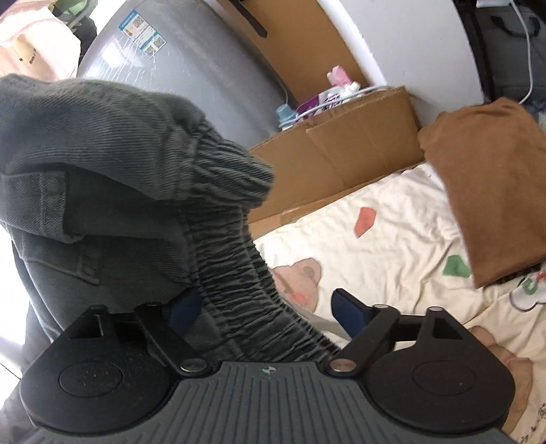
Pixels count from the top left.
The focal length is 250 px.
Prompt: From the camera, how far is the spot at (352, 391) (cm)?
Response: Approx. 4.7 cm

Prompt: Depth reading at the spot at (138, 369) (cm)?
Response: Approx. 5.0 cm

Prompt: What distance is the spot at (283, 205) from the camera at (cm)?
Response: Approx. 76.2 cm

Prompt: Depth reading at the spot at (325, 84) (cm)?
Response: Approx. 73.8 cm

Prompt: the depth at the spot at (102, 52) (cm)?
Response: Approx. 45.6 cm

